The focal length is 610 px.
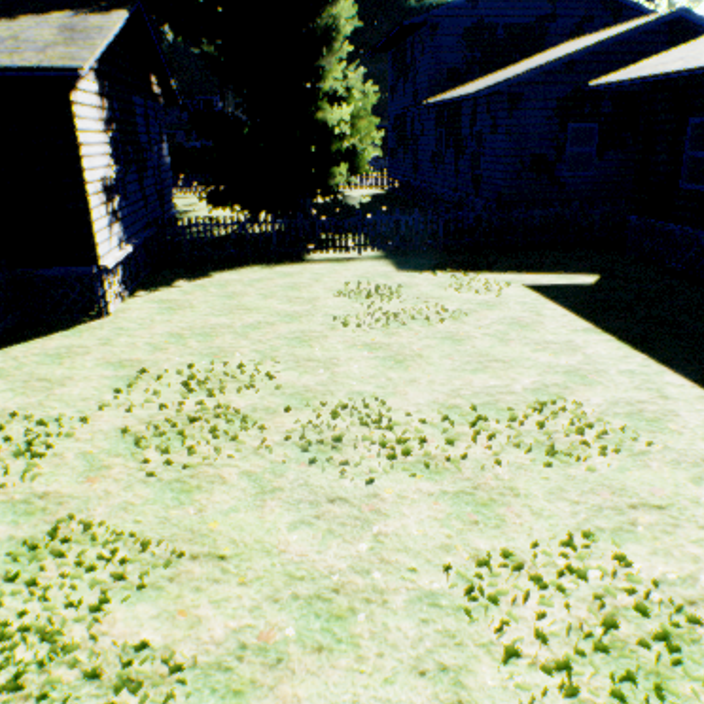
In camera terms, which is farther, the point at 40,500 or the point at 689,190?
the point at 689,190

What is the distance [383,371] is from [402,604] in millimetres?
4802

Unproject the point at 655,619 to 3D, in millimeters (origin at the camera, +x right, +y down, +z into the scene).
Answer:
(2194, 1935, 4297)

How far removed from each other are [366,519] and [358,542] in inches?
13.3

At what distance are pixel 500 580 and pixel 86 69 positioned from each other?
978 centimetres

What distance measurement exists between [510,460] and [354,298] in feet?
24.1

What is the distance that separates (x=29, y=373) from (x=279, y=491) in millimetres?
5535

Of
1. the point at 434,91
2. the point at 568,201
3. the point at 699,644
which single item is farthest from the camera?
the point at 434,91

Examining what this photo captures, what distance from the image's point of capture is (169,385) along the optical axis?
8.76m

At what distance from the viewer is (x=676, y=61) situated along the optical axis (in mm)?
13713

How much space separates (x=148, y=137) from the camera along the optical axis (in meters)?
17.6

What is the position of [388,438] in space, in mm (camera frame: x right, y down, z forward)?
(440, 1015, 7076)

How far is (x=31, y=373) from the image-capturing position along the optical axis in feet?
31.1

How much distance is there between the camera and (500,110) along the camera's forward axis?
62.9 feet

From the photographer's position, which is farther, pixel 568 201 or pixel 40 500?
pixel 568 201

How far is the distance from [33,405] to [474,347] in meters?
6.60

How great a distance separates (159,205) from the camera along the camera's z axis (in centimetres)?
1860

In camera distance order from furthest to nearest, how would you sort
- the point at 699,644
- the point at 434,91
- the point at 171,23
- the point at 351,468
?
the point at 171,23, the point at 434,91, the point at 351,468, the point at 699,644

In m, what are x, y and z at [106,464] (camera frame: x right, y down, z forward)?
(-2.68, 1.24, 6.73)

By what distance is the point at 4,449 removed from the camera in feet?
23.4

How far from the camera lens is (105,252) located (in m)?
12.3

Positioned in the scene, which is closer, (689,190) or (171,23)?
(689,190)

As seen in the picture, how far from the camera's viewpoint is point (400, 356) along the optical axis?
9676 mm
